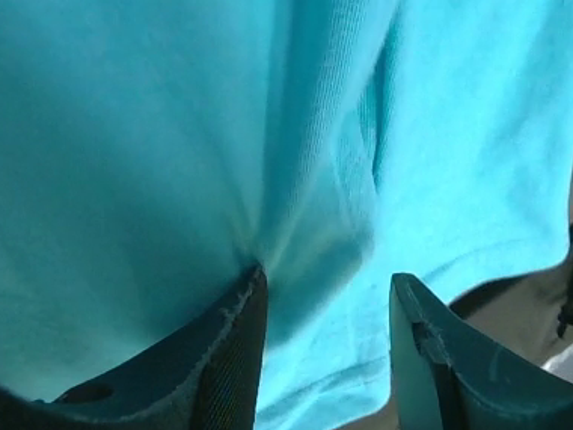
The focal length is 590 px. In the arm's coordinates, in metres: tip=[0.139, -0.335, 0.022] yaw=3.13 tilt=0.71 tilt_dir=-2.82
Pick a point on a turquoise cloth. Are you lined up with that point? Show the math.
Turquoise cloth: at (157, 68)
Spot straight below the gripper: (321, 274)
Gap right in the picture ≈ -0.030 m
Gap up in the picture ≈ 0.062 m
Picture right, in the arm's axes = (cos(yaw), sin(yaw)) = (cos(3.13), sin(3.13)) = (-1.000, 0.012)
Picture up, in the arm's axes = (-sin(yaw), cos(yaw)) = (-0.012, -1.000)
Move = gap right * picture right + gap up * picture up = -0.030 * (-1.000, 0.012) + 0.062 * (-0.012, -1.000) = (0.029, -0.062) m
Goal = tip + move = (0.139, -0.335) + (0.029, -0.062) = (0.168, -0.397) m
Length of the move = sqrt(0.029^2 + (-0.062)^2) = 0.068 m
Lined up (within 0.02 m)? 0.068 >= 0.02, so no
